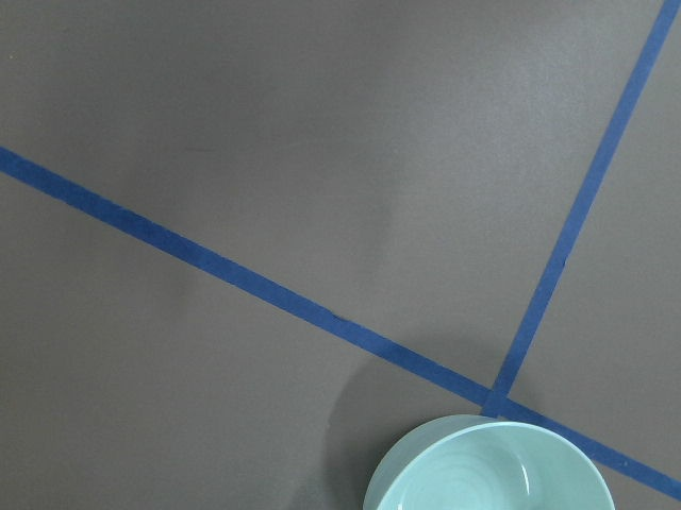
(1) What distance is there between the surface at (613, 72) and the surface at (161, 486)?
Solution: 0.314 m
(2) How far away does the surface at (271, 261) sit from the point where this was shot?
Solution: 0.239 m
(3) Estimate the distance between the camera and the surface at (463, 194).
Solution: 0.254 m
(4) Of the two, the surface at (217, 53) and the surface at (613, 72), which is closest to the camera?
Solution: the surface at (217, 53)
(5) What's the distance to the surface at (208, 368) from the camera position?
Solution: 0.234 m
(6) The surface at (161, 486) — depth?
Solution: 0.231 m
